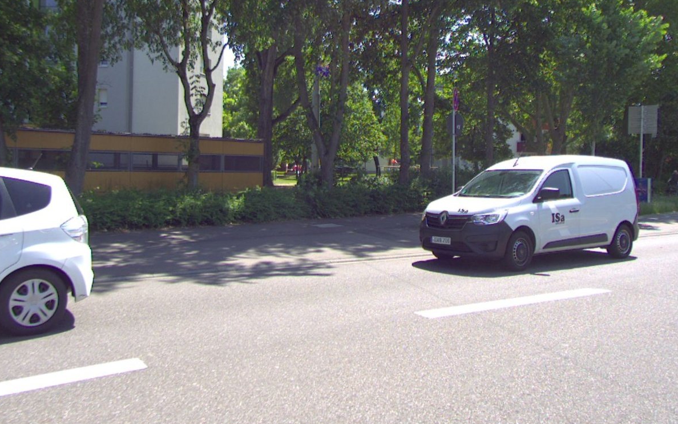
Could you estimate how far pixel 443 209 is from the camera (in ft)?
30.6

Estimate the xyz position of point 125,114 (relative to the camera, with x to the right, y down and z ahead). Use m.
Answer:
(-14.25, -6.20, 36.36)

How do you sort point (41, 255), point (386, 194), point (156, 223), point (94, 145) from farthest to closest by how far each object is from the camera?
point (386, 194)
point (94, 145)
point (156, 223)
point (41, 255)

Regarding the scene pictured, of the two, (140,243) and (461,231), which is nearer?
(461,231)

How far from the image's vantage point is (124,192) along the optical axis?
41.7ft

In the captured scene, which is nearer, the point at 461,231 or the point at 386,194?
the point at 461,231

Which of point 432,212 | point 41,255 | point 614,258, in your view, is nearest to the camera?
point 41,255

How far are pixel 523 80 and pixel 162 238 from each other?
59.0 ft

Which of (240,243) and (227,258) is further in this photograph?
(240,243)

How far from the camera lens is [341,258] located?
9.75 metres

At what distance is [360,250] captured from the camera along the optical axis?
10543 millimetres

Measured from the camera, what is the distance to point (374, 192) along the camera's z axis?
17.2 metres

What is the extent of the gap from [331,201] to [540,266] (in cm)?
763

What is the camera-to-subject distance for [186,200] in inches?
512

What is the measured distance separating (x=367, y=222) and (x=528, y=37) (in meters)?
12.9

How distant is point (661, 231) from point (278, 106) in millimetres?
24012

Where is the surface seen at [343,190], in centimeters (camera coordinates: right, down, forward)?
(11, -64, 1714)

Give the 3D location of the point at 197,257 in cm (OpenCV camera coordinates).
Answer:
(-234, 72, 922)

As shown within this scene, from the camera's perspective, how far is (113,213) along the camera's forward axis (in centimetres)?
1175

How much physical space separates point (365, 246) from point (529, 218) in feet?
10.4

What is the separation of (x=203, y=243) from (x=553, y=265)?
5983mm

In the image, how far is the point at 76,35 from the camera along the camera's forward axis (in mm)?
12260

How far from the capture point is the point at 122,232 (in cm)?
1145
